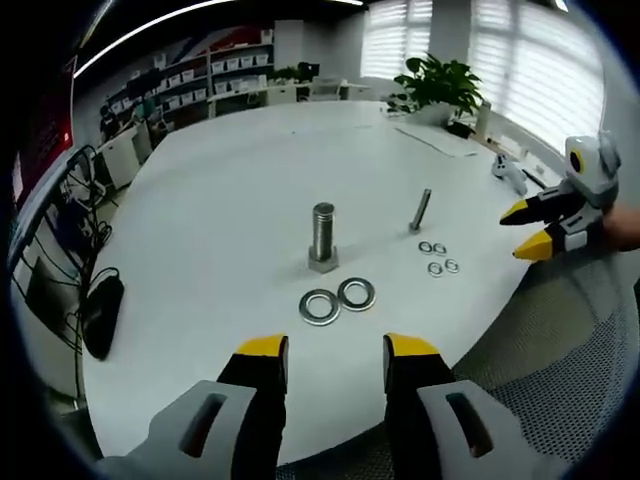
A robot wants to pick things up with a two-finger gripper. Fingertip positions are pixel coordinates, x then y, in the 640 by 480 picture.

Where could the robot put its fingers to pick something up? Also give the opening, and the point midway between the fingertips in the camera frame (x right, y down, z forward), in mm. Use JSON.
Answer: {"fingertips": [[301, 220], [346, 254]], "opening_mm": 60, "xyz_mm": [-9, -6, 194]}

